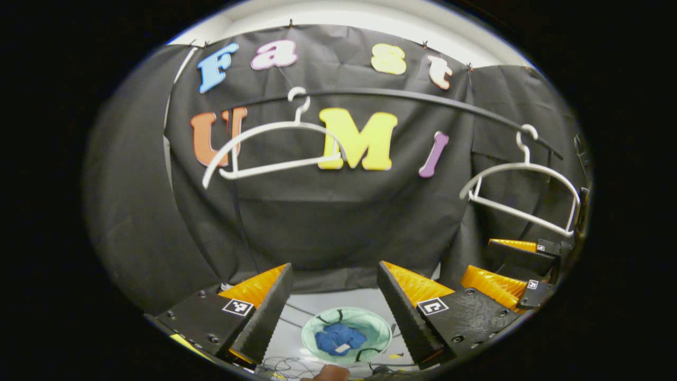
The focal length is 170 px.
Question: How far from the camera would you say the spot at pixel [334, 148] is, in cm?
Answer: 64.4

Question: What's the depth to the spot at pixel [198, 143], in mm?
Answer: 535

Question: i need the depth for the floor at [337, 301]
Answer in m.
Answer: 1.062

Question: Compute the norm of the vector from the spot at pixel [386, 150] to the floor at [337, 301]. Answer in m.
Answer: 1.237

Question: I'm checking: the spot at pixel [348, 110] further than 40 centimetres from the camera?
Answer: yes

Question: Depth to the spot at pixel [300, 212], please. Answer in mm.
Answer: 759

